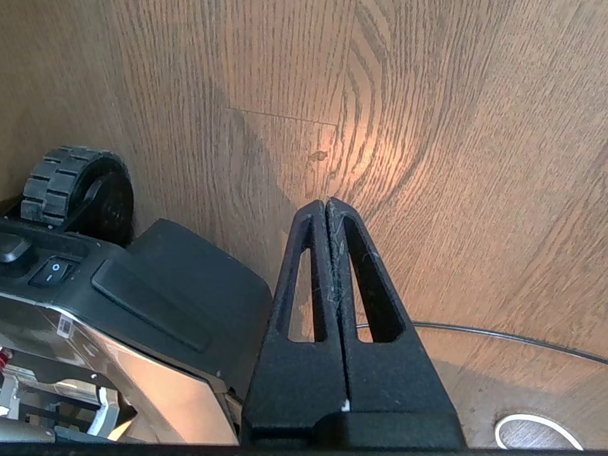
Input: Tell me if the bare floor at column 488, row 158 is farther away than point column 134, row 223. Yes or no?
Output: no
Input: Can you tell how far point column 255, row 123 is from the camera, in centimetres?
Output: approximately 44.1 centimetres
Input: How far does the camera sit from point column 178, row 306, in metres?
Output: approximately 0.379 metres
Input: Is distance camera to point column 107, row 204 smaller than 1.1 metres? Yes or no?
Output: yes
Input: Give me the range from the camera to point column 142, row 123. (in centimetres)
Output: approximately 47.1 centimetres
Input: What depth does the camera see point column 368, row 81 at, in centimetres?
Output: approximately 38.8 centimetres
